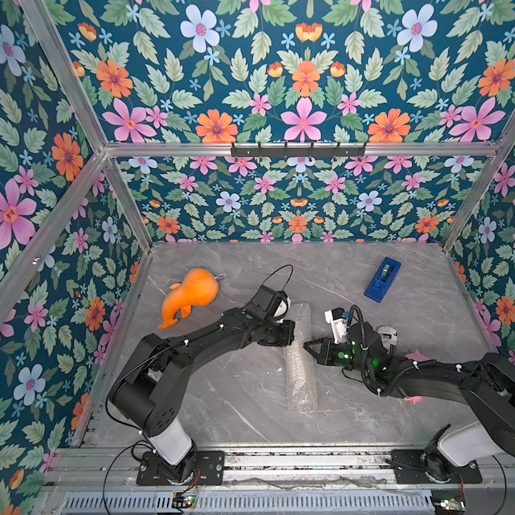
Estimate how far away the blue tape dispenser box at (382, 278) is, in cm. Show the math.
Real size ≈ 16.5 cm
Edge pixels: (371, 299), (393, 258)
Size in pixels = √((393 − 371)² + (299 − 258)²) = 47 px
Focal length ≈ 310 px
Distance = focal length × real size ÷ size in pixels = 310 × 16.5 ÷ 47 = 108.8 cm
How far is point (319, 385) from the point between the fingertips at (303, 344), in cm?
13.0
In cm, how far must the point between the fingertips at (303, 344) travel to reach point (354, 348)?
19.3
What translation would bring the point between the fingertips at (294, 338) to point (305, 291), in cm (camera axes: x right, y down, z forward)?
4.8, -12.4, 20.5
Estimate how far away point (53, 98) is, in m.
0.78
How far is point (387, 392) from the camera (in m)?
0.66
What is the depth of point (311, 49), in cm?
75.7
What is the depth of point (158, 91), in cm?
83.4
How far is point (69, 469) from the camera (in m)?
0.77
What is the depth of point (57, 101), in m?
0.79
